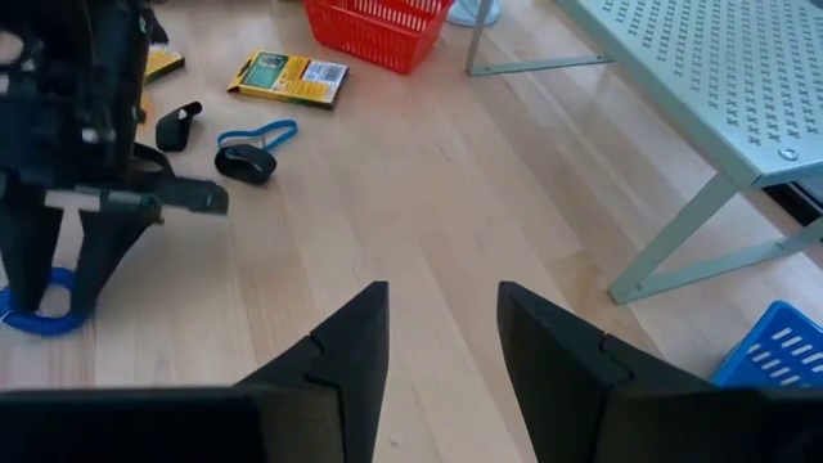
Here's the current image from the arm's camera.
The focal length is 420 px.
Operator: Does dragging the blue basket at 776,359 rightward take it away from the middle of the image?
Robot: yes
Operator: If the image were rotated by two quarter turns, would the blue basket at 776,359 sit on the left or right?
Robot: left
